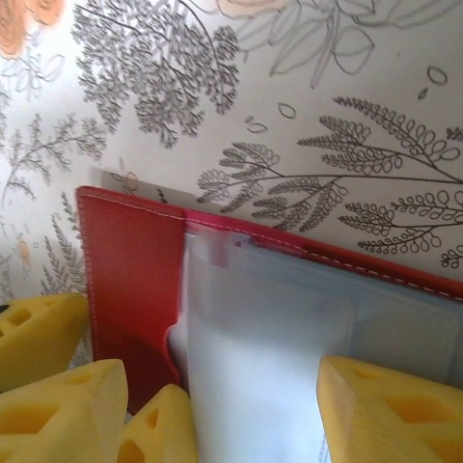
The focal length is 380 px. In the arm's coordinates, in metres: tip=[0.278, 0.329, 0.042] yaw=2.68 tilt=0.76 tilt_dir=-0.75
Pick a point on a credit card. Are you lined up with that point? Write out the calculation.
Credit card: at (263, 377)
Spot straight below the gripper: (264, 345)
Gap right in the image ≈ 0.000 m
Gap up in the image ≈ -0.011 m
Image right, in the arm's axes = (cos(yaw), sin(yaw)) = (cos(2.68), sin(2.68)) = (-0.895, 0.445)
Image up, in the arm's axes = (-sin(yaw), cos(yaw)) = (-0.445, -0.895)
Move = gap right · image right + gap up · image up = 0.000 · (-0.895, 0.445) + (-0.011) · (-0.445, -0.895) = (0.005, 0.010) m
New position = tip + move = (0.278, 0.329) + (0.005, 0.010) = (0.283, 0.339) m
Length of the move = √(0.005² + 0.010²) = 0.011 m
Lined up (within 0.02 m)? 0.011 < 0.02, so yes
